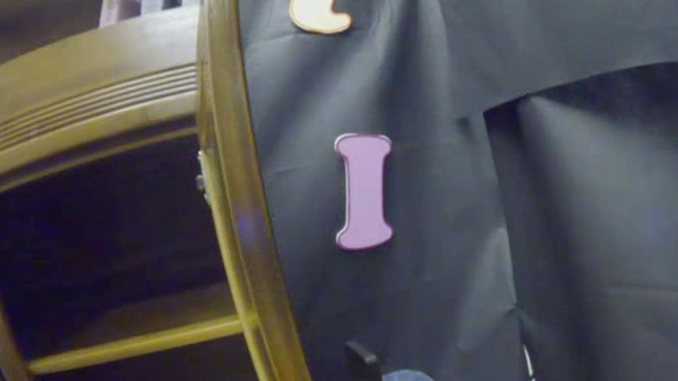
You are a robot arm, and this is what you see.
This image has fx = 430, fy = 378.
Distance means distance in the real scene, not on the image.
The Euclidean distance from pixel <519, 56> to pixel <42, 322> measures 102.9cm.
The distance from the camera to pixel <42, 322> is 54.9cm.
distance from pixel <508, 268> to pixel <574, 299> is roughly 36.0cm
